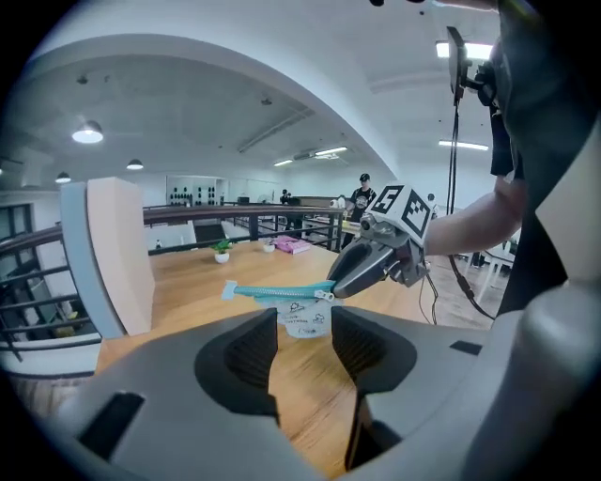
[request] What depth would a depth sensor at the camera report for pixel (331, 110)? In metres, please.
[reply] 1.24
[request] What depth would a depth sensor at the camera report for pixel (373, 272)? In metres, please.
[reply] 0.17
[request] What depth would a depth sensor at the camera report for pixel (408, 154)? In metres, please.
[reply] 3.34
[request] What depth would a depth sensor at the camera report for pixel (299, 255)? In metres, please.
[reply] 0.75
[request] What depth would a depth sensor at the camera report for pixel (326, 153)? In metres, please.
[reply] 4.27
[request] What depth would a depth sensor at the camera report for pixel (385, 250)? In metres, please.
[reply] 0.18
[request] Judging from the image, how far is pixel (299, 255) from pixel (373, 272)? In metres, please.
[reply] 0.59
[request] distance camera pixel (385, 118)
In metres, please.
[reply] 2.34
